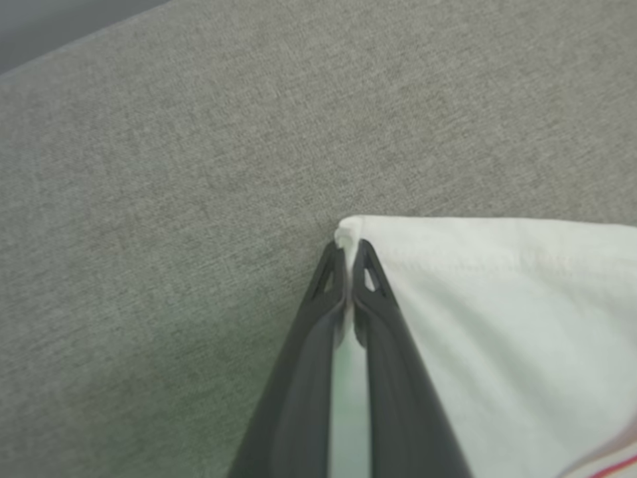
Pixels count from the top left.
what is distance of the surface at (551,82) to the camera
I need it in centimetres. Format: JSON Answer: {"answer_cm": 10.7}
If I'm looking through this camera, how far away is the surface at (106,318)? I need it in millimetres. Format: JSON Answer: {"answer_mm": 95}
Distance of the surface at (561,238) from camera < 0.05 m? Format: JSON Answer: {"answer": false}
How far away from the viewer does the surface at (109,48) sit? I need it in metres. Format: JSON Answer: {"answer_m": 0.108}
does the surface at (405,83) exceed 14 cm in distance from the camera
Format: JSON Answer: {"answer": false}
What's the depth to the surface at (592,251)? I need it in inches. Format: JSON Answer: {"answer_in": 3.9}
